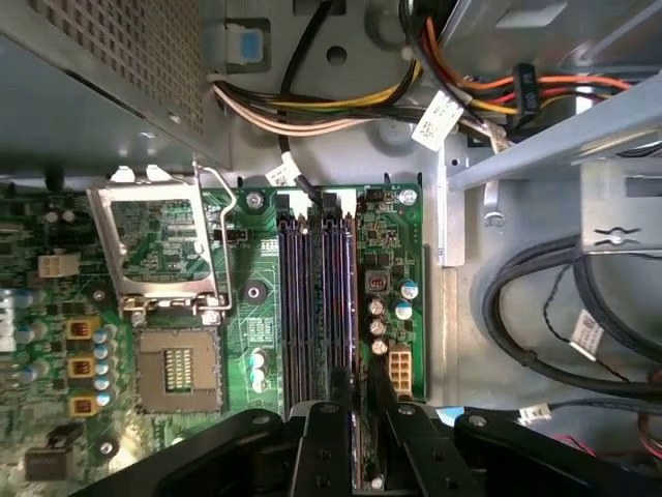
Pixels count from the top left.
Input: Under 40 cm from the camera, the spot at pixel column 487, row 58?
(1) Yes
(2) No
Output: 1
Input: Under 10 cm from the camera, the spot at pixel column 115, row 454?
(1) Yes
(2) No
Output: 2
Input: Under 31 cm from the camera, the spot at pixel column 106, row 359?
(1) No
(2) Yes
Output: 2
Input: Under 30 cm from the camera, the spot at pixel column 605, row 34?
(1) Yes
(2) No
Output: 1
